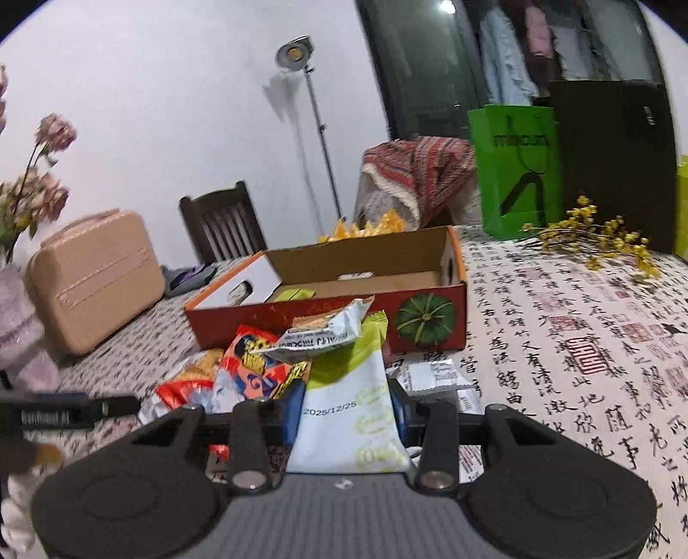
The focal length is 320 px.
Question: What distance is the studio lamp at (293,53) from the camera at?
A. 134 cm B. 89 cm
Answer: A

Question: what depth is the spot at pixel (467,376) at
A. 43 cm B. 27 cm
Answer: B

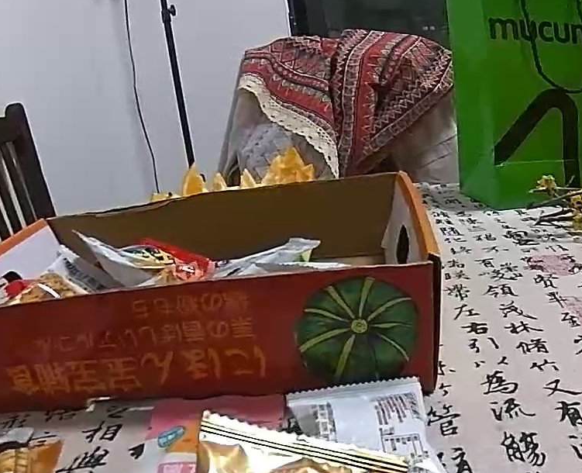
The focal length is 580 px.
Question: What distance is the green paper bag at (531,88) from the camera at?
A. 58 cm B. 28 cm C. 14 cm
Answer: A

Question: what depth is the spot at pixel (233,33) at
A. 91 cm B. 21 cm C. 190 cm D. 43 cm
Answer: C

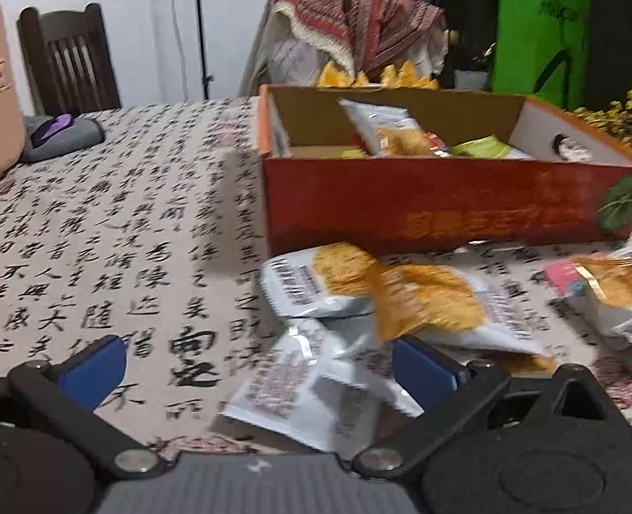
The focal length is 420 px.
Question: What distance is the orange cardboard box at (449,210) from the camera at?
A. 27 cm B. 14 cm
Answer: A

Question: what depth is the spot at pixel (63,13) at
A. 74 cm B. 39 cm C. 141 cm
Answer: A

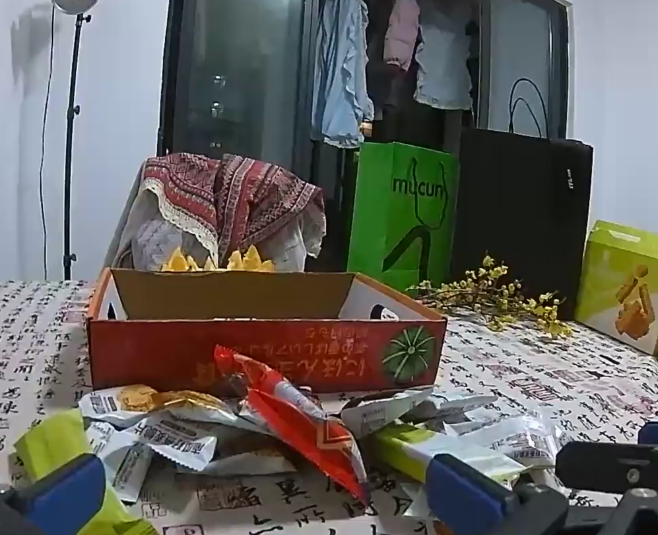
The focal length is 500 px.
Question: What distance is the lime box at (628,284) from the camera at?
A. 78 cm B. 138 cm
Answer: A

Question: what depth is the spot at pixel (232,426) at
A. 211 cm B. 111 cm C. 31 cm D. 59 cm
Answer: C

